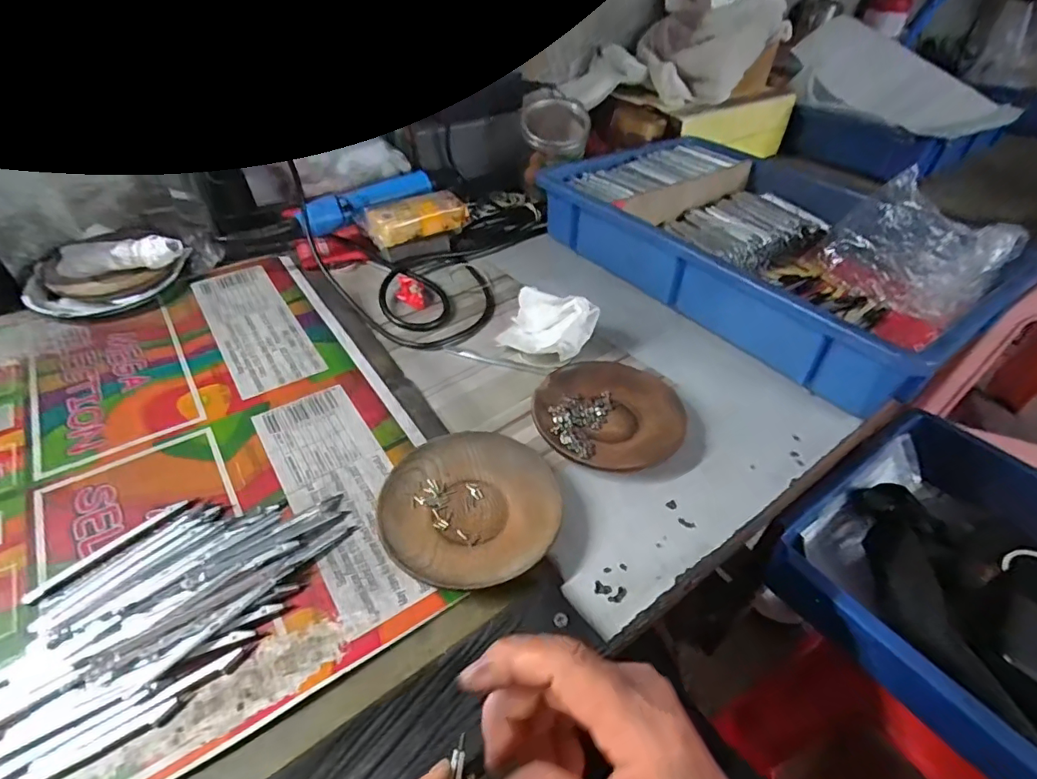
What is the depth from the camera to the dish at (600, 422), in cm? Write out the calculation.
Edge pixels: (532, 415), (687, 415)
Physical size across the line of sight ≈ 12.2 cm
Size in the image = 687 - 532 = 155 px
Focal length ≈ 520 px
Distance = focal length × physical size / size in the image = 520 × 12.2 / 155 = 40.9 cm
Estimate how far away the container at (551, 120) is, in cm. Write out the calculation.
Edge pixels: (553, 88), (553, 161)
Physical size across the line of sight ≈ 9.4 cm
Size in the image = 161 - 88 = 73 px
Distance = focal length × physical size / size in the image = 520 × 9.4 / 73 = 67.0 cm
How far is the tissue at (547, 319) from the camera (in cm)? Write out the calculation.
Edge pixels: (496, 339), (599, 309)
Physical size across the line of sight ≈ 9.9 cm
Size in the image = √((599 - 496)² + (339 - 309)²) = 107 px
Distance = focal length × physical size / size in the image = 520 × 9.9 / 107 = 48.1 cm
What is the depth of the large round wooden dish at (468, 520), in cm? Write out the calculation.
Edge pixels: (376, 511), (562, 511)
Physical size across the line of sight ≈ 12.2 cm
Size in the image = 562 - 376 = 186 px
Distance = focal length × physical size / size in the image = 520 × 12.2 / 186 = 34.1 cm
